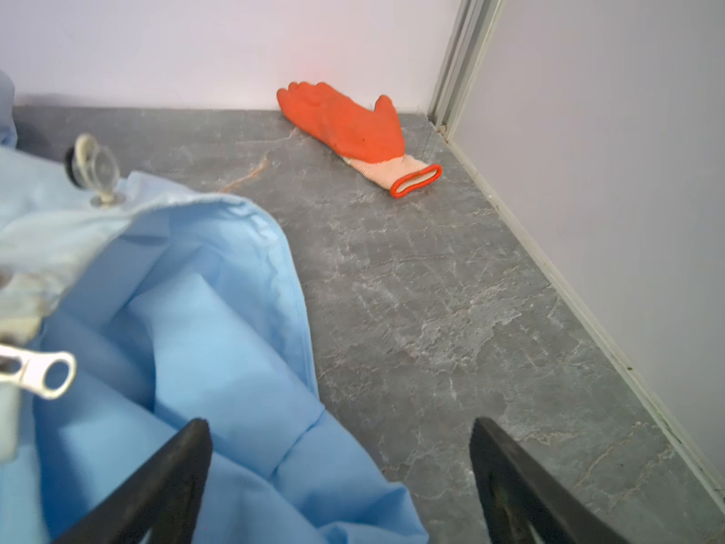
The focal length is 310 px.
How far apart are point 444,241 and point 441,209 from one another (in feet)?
0.140

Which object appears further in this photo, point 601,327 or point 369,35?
point 369,35

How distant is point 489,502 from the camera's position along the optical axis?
2.77 inches

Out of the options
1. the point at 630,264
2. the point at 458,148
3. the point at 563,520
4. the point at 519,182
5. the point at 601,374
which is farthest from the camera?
the point at 458,148

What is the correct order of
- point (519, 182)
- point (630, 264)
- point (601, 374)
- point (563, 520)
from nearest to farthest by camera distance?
1. point (563, 520)
2. point (601, 374)
3. point (630, 264)
4. point (519, 182)

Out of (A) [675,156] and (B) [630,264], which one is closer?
(A) [675,156]

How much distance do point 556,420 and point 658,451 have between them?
0.059 metres

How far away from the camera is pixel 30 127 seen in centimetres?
26.9

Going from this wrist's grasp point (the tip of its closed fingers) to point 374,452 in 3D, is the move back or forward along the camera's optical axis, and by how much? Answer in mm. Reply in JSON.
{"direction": "forward", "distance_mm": 66}

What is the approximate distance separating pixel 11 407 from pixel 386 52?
45.2 centimetres

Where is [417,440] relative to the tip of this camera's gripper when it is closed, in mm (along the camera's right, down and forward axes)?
(37, 37, 73)

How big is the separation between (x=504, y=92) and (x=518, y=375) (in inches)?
12.07

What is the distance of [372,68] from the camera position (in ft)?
1.308

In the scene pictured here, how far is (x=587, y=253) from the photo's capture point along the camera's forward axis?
0.283m

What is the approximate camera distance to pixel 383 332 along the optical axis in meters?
0.205

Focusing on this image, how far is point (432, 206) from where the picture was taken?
0.298m

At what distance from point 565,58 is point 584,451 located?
31.0cm

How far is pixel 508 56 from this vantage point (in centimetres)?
35.1

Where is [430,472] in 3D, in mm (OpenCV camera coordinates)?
(34, 95, 161)

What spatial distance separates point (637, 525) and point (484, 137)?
358 mm

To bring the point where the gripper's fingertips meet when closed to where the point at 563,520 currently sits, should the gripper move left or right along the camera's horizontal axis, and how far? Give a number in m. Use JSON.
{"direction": "right", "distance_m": 0.043}

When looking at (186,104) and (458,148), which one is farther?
(458,148)

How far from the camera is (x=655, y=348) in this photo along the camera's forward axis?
0.239 m

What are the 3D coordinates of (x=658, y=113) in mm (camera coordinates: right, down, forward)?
(216, -110, 238)

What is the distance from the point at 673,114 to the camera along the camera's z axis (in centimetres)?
23.0

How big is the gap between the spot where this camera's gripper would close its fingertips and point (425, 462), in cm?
9.0

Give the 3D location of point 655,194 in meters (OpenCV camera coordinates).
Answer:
(0.216, -0.054, 0.242)
